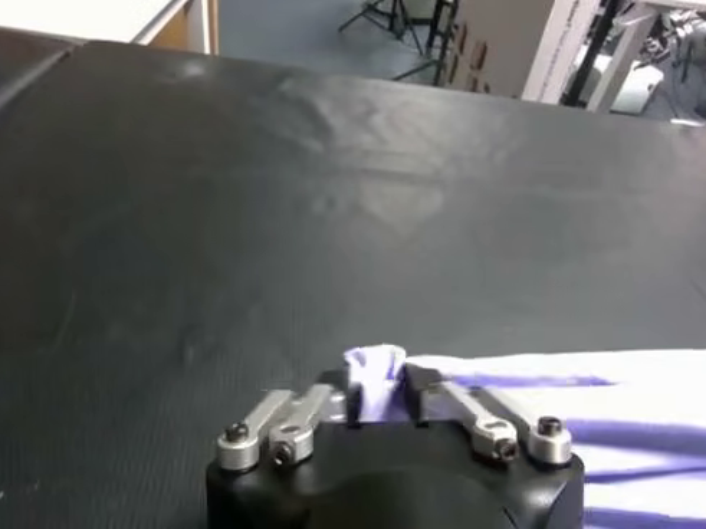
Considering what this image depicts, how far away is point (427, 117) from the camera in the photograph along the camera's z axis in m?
0.476

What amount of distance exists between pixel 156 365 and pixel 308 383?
0.245 ft

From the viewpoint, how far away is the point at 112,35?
0.547 metres

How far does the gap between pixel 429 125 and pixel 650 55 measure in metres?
1.948

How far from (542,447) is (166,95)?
16.71 inches

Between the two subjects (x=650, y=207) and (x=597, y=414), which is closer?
(x=597, y=414)

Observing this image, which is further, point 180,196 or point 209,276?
point 180,196

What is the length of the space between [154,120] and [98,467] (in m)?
0.298

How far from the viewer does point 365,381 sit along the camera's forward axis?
0.245m

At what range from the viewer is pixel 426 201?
1.209ft

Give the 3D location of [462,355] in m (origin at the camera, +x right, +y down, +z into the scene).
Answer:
(0.061, 0.051, 0.262)

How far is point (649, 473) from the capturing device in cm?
23.9

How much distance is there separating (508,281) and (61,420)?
0.261 meters

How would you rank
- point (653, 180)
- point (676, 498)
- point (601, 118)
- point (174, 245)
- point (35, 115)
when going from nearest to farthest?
point (676, 498)
point (174, 245)
point (35, 115)
point (653, 180)
point (601, 118)

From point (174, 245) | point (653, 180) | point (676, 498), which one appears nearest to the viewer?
point (676, 498)

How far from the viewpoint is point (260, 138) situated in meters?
0.402

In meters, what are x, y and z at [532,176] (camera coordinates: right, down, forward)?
(0.161, -0.079, 0.423)

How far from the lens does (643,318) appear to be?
30.6 centimetres

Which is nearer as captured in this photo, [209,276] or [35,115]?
[209,276]

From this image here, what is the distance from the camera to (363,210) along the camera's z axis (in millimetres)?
348

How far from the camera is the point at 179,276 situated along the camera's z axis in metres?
0.276

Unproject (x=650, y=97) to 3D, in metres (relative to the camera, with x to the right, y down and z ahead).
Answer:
(1.640, -0.920, 2.581)

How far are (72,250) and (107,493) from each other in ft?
0.496
